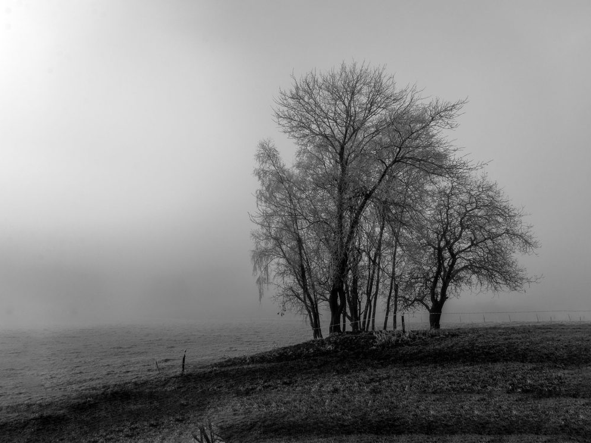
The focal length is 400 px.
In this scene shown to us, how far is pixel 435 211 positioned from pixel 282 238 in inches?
388

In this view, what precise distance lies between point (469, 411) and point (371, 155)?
38.6 ft

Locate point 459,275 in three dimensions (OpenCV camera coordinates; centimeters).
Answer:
(1104, 361, 2685)

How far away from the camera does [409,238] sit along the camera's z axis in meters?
18.8

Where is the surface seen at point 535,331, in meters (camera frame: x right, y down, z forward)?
(12.88, 5.88, 21.39)

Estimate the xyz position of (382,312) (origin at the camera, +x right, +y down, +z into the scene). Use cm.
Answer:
(819, 857, 3749)

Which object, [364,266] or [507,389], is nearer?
[507,389]

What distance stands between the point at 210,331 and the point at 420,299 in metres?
35.7

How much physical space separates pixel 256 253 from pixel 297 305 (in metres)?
4.34

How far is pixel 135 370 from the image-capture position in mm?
23216

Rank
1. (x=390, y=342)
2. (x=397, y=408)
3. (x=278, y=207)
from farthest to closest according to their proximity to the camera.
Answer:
(x=278, y=207) > (x=390, y=342) > (x=397, y=408)

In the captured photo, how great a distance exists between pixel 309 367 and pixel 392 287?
9130 mm

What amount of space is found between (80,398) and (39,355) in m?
24.6

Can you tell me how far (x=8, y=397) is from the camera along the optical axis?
740 inches

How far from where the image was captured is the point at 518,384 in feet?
40.7

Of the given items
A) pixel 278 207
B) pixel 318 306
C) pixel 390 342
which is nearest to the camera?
pixel 390 342

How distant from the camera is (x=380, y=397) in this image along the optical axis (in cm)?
1240

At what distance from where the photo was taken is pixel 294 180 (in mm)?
22156

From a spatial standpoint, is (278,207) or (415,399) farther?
(278,207)

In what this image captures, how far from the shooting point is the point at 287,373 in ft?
54.0

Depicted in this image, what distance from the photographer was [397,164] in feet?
63.9

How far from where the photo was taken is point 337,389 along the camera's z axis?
13.7m

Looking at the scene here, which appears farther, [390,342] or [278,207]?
[278,207]
